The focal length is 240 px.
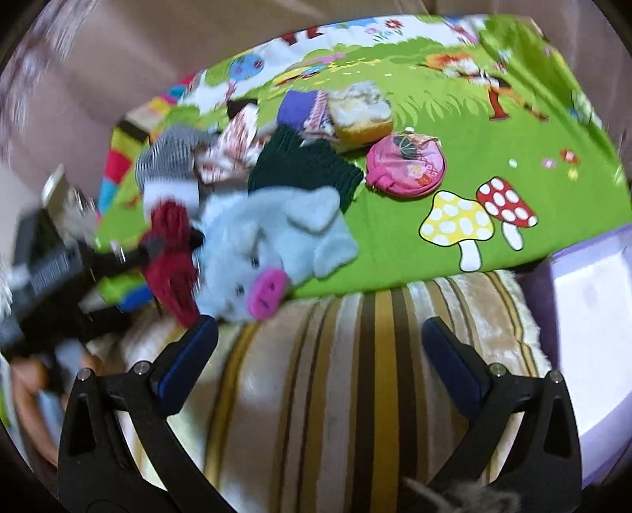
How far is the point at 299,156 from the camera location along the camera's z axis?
19.9 centimetres

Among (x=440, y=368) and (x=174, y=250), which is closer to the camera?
(x=440, y=368)

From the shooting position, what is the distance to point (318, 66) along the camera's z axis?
1.368ft

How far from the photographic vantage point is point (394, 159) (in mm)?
196

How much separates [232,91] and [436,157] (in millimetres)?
552

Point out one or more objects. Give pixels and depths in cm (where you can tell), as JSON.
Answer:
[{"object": "purple box", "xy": [592, 336]}, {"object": "striped cushion", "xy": [354, 375]}, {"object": "red knit", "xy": [173, 256], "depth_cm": 16.0}, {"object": "pink round pouch", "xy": [406, 166], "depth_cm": 19.1}, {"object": "grey-blue plush pig", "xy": [272, 251], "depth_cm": 16.9}]

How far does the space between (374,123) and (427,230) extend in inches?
4.35

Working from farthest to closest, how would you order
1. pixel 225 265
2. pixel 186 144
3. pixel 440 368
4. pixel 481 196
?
pixel 186 144, pixel 481 196, pixel 225 265, pixel 440 368

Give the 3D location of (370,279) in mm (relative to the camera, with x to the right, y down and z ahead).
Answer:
(37, 24, 175)

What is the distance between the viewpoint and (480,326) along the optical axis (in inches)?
4.04

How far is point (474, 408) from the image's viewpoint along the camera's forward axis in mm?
55

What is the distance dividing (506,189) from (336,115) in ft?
0.567

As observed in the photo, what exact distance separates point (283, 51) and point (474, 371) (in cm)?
69.1

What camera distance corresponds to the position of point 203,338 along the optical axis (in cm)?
9.1

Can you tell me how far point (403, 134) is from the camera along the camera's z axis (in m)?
0.200

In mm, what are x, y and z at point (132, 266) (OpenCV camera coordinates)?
(-134, 15, 137)

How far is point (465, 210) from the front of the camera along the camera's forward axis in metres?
0.174

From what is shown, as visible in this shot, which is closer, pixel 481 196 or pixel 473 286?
pixel 473 286
